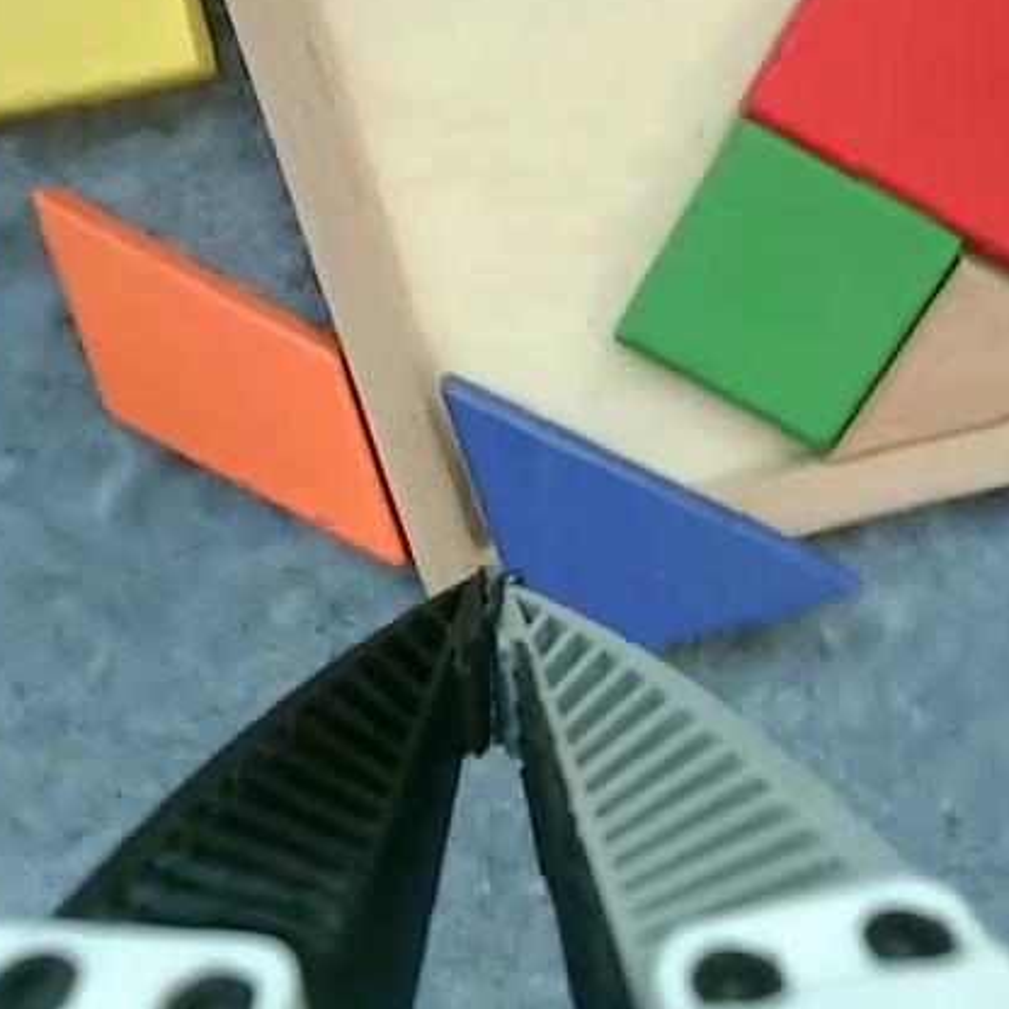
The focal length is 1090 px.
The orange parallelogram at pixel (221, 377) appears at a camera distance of 15.8 cm.
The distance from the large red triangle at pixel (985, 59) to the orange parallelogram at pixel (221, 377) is 11.3 cm.
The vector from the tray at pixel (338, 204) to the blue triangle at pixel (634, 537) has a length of 6.4 cm.
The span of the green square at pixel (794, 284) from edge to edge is 3.6 cm.
